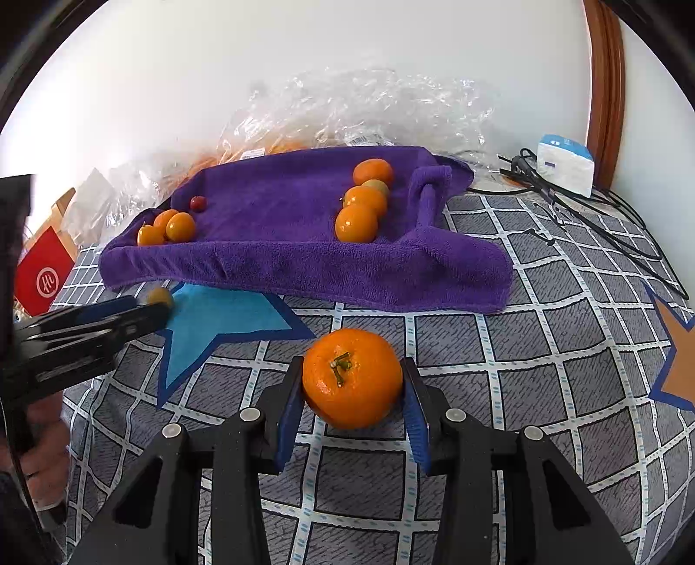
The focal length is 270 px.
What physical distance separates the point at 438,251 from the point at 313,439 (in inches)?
4.44

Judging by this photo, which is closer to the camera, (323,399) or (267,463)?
(267,463)

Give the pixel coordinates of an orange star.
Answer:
(678, 361)

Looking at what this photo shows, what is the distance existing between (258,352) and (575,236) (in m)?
0.289

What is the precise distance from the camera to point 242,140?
1.210 feet

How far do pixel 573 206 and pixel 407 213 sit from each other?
0.222m

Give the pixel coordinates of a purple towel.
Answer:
(282, 261)

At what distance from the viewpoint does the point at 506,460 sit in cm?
6.0

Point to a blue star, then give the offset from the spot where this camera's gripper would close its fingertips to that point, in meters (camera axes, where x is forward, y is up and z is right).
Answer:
[217,322], offset (0.039, 0.018, -0.095)

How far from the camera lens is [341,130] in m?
0.323

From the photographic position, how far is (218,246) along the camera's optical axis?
16.6 cm

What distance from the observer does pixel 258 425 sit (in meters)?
0.071

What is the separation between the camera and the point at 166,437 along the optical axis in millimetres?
57

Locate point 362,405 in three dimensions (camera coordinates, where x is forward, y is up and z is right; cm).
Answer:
(9.0, -3.9, 0.3)

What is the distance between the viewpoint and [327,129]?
349 mm

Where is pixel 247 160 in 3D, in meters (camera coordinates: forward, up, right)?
(0.319, 0.189, -0.148)

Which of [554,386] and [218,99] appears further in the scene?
[218,99]

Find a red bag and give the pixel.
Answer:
(41, 272)

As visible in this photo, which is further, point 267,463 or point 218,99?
point 218,99

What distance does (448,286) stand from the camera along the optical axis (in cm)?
14.5

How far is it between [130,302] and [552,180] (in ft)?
1.626

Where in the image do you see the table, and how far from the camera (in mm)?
(543, 348), 121 mm
